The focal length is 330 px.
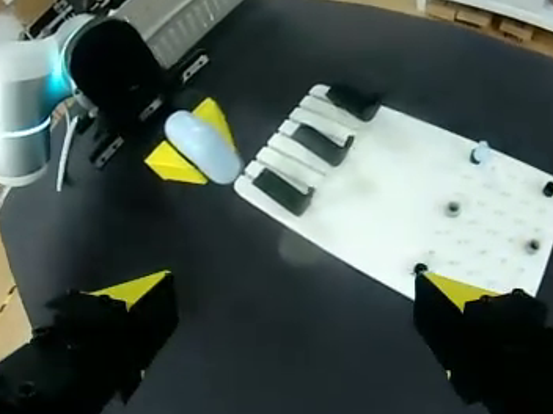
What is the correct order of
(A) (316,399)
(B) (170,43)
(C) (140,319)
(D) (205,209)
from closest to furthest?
(C) (140,319) → (A) (316,399) → (D) (205,209) → (B) (170,43)

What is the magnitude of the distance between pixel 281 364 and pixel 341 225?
13.2cm

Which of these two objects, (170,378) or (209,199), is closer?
(170,378)

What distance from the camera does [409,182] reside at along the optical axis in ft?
0.919

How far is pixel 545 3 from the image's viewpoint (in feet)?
3.172

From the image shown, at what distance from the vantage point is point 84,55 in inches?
8.20

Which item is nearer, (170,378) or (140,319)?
(140,319)

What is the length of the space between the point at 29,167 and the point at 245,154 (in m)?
0.282

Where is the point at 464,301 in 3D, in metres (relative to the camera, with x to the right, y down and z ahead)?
(0.050, 0.028, 0.078)

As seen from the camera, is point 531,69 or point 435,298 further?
point 531,69

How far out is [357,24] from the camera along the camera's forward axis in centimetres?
40.6

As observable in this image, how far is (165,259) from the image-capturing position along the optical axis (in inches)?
13.29

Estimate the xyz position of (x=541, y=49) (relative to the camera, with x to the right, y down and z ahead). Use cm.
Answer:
(125.7, -71.5, 107.3)

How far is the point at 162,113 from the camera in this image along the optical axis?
0.256m

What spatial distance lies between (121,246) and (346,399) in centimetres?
29.0

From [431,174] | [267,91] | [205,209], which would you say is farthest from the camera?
[267,91]

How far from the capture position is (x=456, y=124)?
29.2cm

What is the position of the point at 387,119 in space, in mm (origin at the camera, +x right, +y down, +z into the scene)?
(112, -87, 315)

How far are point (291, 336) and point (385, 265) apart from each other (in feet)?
0.320

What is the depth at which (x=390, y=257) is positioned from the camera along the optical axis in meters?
0.259

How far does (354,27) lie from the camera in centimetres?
40.5

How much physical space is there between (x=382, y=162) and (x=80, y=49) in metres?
0.281

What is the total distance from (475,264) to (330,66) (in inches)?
11.28
